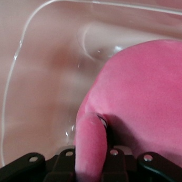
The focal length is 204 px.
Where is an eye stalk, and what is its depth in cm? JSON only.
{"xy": [88, 146], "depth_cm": 10.4}
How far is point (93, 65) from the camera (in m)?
0.28
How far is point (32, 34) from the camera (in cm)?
21.5
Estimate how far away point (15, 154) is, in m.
0.23
